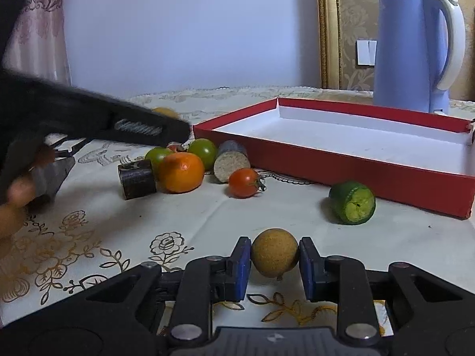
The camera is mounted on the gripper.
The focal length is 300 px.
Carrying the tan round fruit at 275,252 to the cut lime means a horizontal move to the right in the frame.
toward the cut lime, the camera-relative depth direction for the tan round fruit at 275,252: farther
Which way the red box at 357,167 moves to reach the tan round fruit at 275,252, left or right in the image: left.
